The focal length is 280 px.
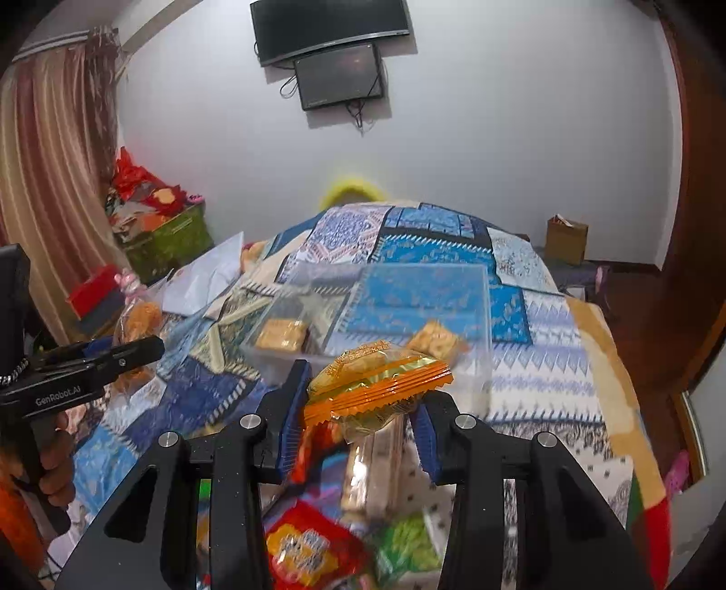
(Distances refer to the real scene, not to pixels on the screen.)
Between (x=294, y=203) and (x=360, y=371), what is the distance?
1.506m

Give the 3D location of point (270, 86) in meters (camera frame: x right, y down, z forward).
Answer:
(-0.424, -1.083, 1.069)

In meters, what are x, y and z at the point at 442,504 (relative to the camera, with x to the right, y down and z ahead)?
(0.066, 0.154, 0.163)

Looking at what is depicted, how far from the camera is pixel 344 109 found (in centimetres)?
110.7

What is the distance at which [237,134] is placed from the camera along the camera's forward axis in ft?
4.092

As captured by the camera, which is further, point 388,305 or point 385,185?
point 385,185

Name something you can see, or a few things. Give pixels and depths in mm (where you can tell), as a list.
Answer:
- clear plastic box (472, 317)
- patterned quilt (544, 345): 284 mm
- orange-edged snack packet (375, 386): 89 mm
- green box (169, 240): 1294 mm

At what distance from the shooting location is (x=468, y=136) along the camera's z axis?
1.066m

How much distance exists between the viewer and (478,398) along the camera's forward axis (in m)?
0.253

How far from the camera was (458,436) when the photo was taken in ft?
0.234

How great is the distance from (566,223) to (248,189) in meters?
1.641

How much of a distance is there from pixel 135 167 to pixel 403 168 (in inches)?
72.65

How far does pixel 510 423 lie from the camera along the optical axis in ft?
0.713

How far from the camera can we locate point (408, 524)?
150 mm

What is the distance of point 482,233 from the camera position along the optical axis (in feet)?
1.774

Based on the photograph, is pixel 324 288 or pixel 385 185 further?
pixel 385 185

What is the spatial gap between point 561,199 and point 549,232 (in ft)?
1.067
